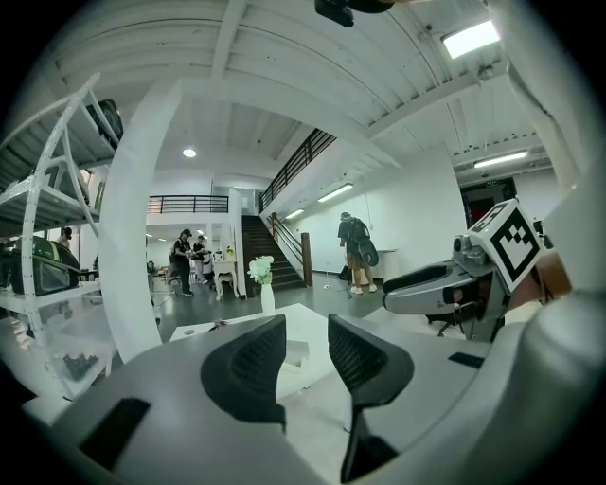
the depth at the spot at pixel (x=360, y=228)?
8.4 feet
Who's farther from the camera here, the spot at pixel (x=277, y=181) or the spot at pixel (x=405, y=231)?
the spot at pixel (x=277, y=181)
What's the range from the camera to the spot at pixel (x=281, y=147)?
17.3 feet
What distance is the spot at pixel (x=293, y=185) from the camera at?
11.7 feet
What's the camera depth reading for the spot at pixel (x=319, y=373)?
1.2 feet
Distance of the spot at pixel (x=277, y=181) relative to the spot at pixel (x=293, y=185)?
4.6 feet
